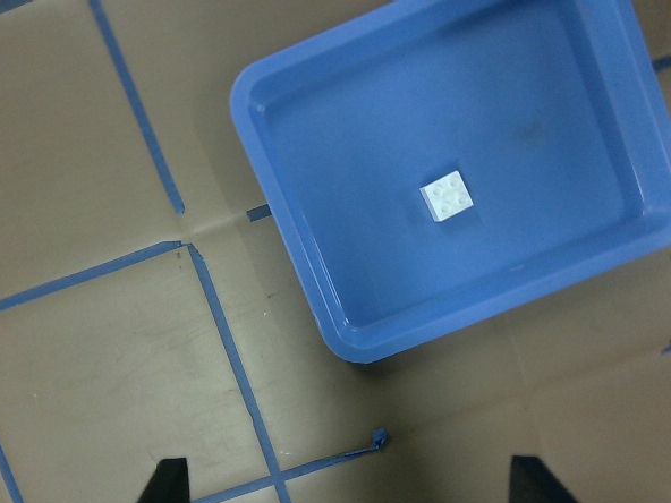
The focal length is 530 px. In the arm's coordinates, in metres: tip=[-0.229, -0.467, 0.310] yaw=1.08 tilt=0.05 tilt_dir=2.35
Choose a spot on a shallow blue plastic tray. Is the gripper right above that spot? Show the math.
Shallow blue plastic tray: at (531, 96)
Where the gripper would land: (323, 318)
Error right in the image ≈ 0.185 m
Error up in the image ≈ 0.188 m
Image right, in the arm's axes = (cos(yaw), sin(yaw)) = (cos(1.08), sin(1.08)) = (0.471, 0.882)
Image up, in the arm's axes = (-sin(yaw), cos(yaw)) = (-0.882, 0.471)
Move = error right × image right + error up × image up = 0.185 × (0.471, 0.882) + 0.188 × (-0.882, 0.471) = (-0.079, 0.252) m
Target = tip + move = (-0.229, -0.467) + (-0.079, 0.252) = (-0.308, -0.215) m
Length of the move = √((-0.079)² + 0.252²) = 0.264 m
Lined up (within 0.02 m)? 0.264 ≥ 0.02, so no
